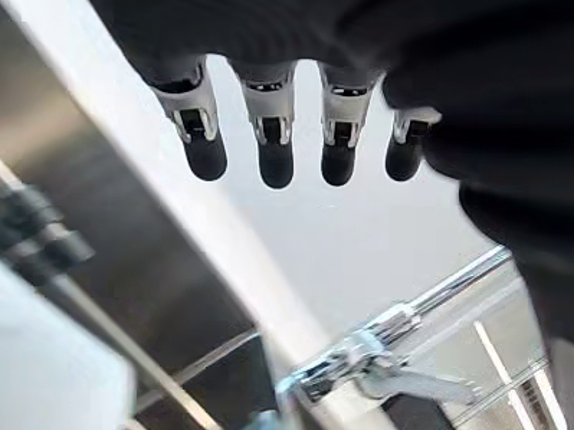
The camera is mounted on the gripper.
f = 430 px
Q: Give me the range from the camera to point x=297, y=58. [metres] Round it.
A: 0.08 metres
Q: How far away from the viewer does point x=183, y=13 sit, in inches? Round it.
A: 3 inches
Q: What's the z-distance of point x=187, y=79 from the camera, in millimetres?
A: 118 millimetres
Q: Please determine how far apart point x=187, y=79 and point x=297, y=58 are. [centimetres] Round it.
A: 4 centimetres
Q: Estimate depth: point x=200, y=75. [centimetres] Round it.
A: 12 centimetres
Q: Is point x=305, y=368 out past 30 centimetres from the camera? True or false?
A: true
